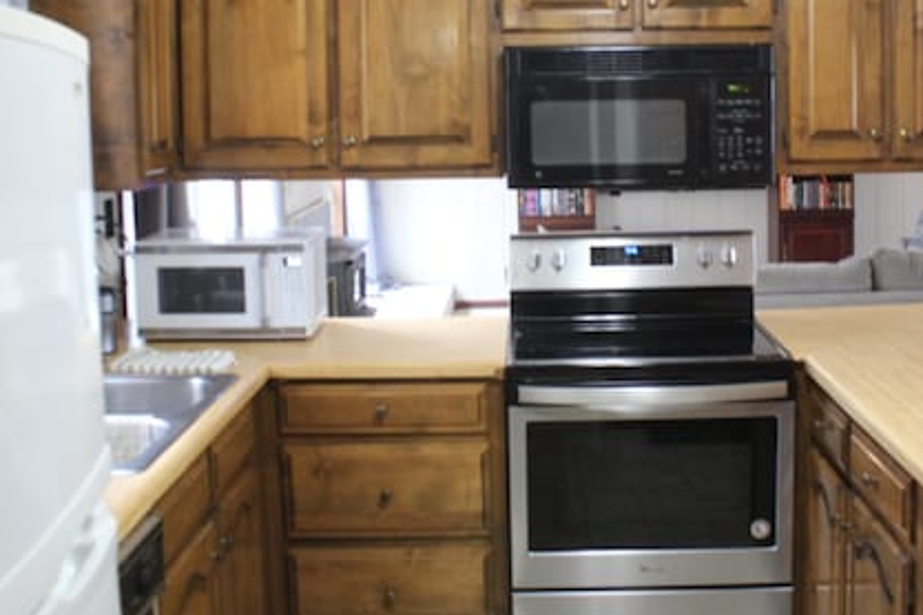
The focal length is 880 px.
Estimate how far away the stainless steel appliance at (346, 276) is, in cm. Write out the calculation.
Edge pixels: (347, 237), (350, 316)
Actual size ~ 32.4 cm
Apparent size = sqrt((350 - 347)**2 + (316 - 237)**2) = 79 px
Distance = focal length * actual size / apparent size = 880 * 32.4 / 79 = 360.9 cm
